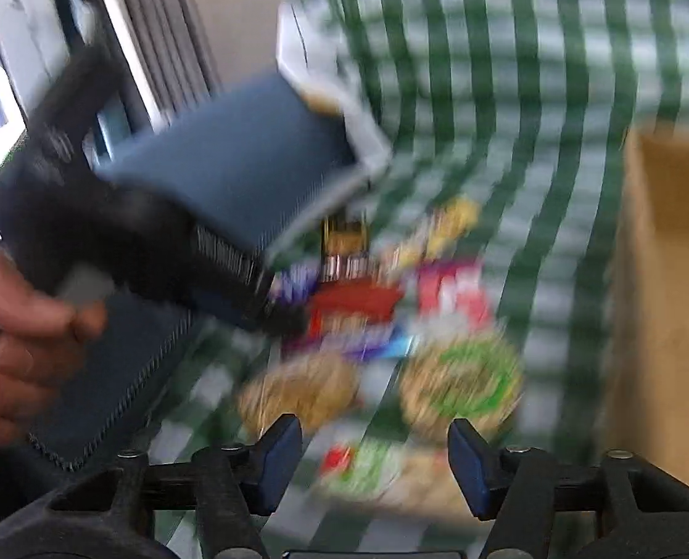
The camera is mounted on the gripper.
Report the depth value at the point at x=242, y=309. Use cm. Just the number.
19.1
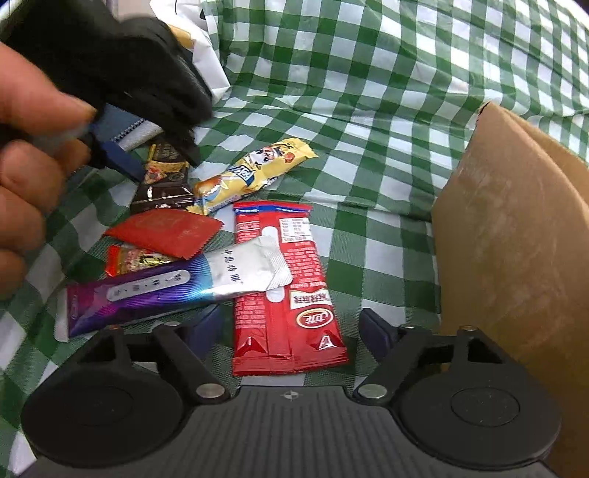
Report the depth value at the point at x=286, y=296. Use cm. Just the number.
16.2
